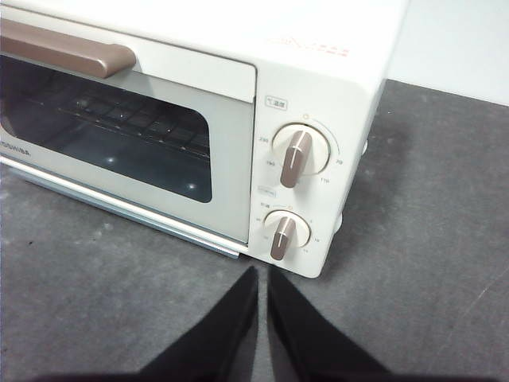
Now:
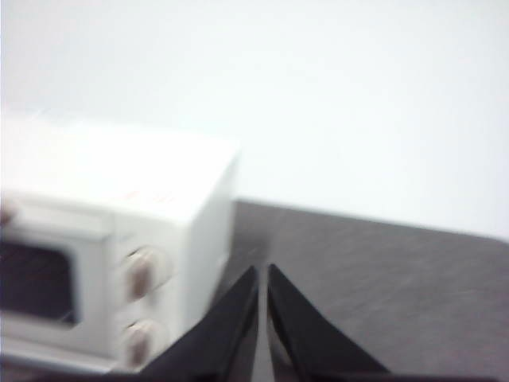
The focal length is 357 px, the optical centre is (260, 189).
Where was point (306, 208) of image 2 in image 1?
[458, 95]
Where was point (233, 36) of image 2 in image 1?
out of view
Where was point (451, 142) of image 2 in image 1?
out of view
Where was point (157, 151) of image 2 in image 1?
out of view
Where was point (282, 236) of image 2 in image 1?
[427, 128]
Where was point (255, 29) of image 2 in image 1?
out of view
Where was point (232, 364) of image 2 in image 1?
on the gripper
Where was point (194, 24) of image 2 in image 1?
out of view
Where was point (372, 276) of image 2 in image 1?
out of view
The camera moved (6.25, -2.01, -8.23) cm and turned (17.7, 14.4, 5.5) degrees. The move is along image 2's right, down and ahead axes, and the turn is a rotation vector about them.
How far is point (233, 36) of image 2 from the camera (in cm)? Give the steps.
Match in image 1: out of view, so can't triangulate
Depth by eye ≈ 66.1 cm
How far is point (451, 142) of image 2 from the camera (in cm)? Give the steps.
Match in image 1: out of view, so can't triangulate
Depth by eye ≈ 69.9 cm
